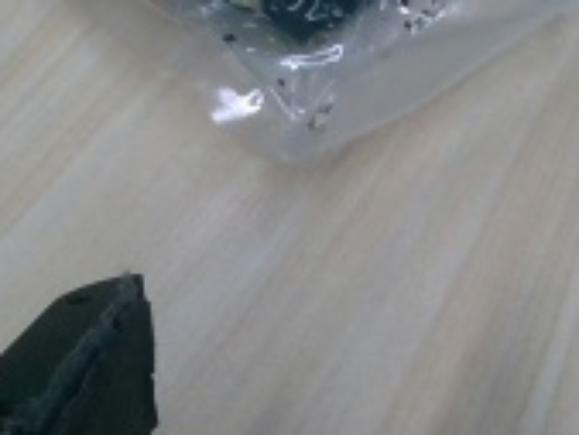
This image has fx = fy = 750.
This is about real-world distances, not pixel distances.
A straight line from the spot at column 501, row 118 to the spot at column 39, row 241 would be 10 cm long.
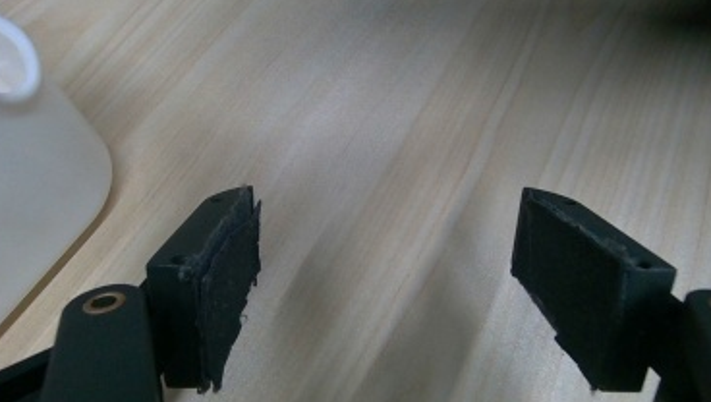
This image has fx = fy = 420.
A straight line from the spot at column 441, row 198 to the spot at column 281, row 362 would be 7 cm long.
